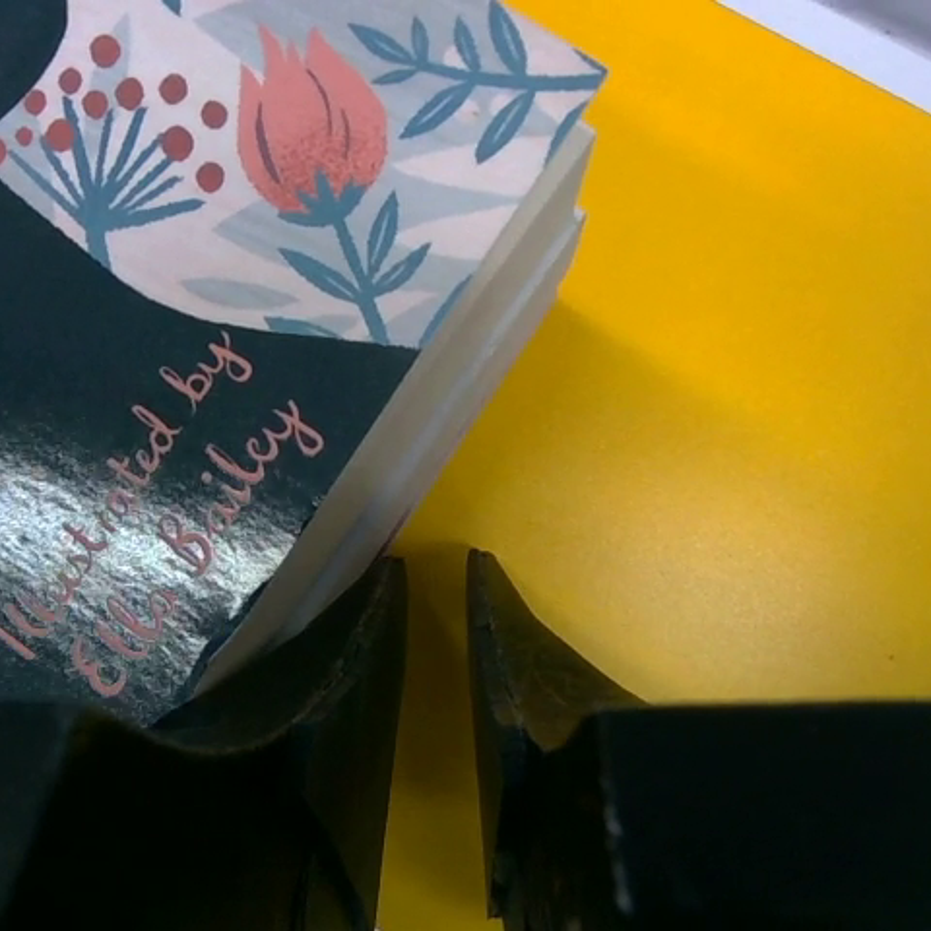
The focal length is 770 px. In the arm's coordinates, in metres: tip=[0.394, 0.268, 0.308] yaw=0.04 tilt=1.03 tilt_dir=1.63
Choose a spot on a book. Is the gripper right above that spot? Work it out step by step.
Book: pixel (196, 270)
Where the gripper would land: (435, 570)
Gap right in the picture ≈ -0.021 m
Gap up in the picture ≈ 0.032 m
Picture right, in the arm's axes = (cos(yaw), sin(yaw)) = (cos(0.04), sin(0.04)) = (0.999, 0.040)
Picture up, in the arm's axes = (-sin(yaw), cos(yaw)) = (-0.040, 0.999)
Move = gap right * picture right + gap up * picture up = -0.021 * (0.999, 0.040) + 0.032 * (-0.040, 0.999) = (-0.022, 0.031) m
New position = tip + move = (0.394, 0.268) + (-0.022, 0.031) = (0.372, 0.299) m
Length of the move = sqrt((-0.022)^2 + 0.031^2) = 0.038 m
Lined up (within 0.02 m)? 0.038 >= 0.02, so no
